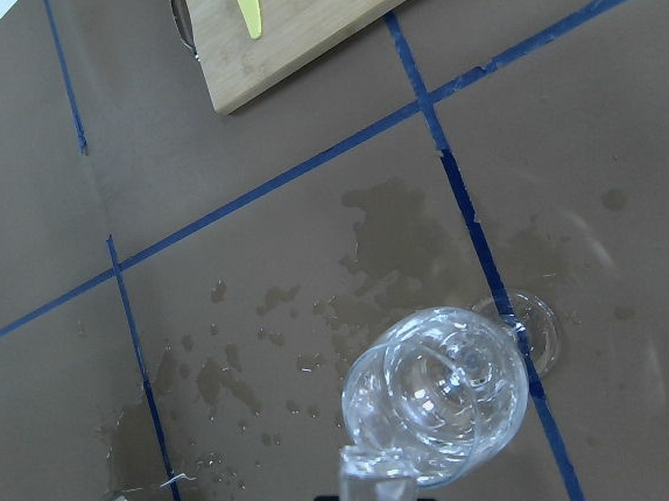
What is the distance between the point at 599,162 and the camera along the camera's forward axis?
36.6 centimetres

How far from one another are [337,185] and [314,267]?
0.076m

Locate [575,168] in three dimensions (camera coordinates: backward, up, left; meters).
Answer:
(-0.374, 0.057, -0.167)

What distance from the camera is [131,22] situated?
23.45 inches

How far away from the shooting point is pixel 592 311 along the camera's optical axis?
0.371 meters

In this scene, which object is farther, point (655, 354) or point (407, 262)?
point (407, 262)

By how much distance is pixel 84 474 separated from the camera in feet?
2.164

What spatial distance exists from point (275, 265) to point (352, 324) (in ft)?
0.312

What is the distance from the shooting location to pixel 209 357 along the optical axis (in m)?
0.551

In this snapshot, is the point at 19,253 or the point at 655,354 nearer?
the point at 655,354

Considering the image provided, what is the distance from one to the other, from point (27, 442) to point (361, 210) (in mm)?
583

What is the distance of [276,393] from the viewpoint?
1.669 feet

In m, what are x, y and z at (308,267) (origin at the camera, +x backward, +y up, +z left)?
(-0.488, -0.015, 0.024)

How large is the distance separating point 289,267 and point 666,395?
305 millimetres

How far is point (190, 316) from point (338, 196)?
0.214 m

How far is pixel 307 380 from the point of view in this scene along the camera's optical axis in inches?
19.36

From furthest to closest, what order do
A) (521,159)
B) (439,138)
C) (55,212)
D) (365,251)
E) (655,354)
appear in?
(55,212) → (365,251) → (439,138) → (521,159) → (655,354)

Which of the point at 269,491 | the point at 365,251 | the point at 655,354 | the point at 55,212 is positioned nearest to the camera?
the point at 655,354

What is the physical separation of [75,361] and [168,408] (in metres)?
0.165

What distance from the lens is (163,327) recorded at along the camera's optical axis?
58.4 centimetres

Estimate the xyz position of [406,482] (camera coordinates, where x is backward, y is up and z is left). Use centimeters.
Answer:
(-17.0, -7.3, -2.2)

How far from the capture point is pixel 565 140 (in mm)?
376

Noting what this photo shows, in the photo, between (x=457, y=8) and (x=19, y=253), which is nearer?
(x=457, y=8)
